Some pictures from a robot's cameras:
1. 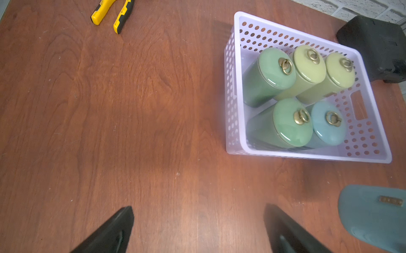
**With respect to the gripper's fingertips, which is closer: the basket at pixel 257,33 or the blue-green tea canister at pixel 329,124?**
The blue-green tea canister

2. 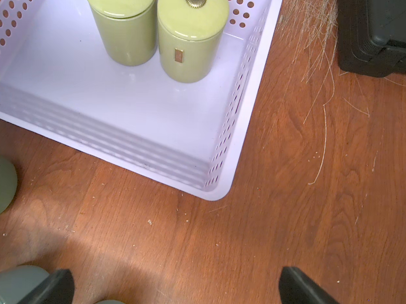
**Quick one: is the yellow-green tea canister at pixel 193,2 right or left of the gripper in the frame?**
Right

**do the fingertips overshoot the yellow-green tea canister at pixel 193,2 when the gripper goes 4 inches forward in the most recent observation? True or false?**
False

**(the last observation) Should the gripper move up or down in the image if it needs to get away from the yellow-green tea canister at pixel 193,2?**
Down

